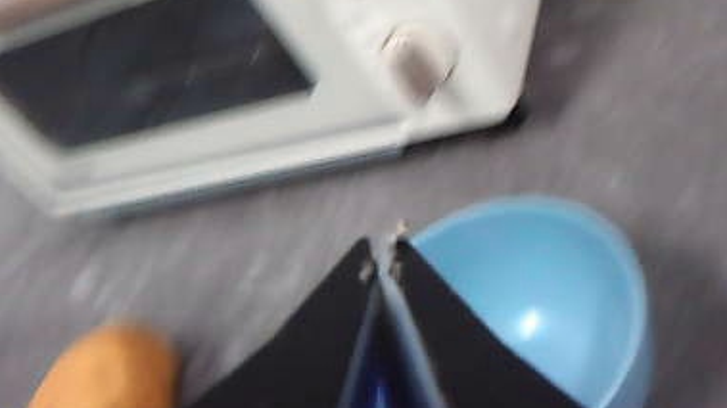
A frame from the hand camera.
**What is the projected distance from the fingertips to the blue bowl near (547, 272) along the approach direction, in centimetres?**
Approx. 18.7 cm.

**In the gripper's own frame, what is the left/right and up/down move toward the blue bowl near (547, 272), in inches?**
It's 2.7 in right and 4.9 in down in the gripper's frame.

